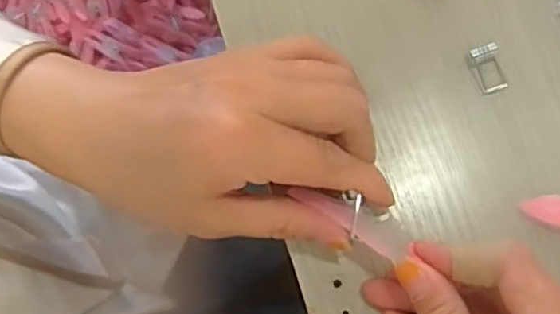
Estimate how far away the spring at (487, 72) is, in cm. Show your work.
Edge pixels: (479, 45), (495, 94)
True size ≈ 2.5 cm
Size in pixels = √((495 - 479)² + (94 - 45)²) = 52 px
Focal length ≈ 640 px
Distance from the camera = focal length · true size / size in pixels = 640 · 2.5 / 52 = 30.8 cm
